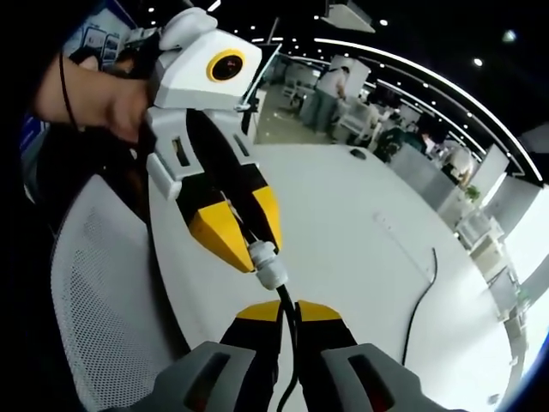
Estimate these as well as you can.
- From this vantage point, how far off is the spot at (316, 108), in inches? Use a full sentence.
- The camera is separated from the spot at (316, 108) by 118in.
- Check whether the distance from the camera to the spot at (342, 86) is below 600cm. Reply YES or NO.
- YES
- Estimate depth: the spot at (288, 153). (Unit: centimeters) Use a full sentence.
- The distance from the camera to the spot at (288, 153) is 66cm.
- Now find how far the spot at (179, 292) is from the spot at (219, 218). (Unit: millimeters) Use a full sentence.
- The distance of the spot at (219, 218) from the spot at (179, 292) is about 219mm.
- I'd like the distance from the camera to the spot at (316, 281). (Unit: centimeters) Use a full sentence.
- The range from the camera to the spot at (316, 281) is 32cm.
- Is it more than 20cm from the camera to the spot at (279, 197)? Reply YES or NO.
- YES
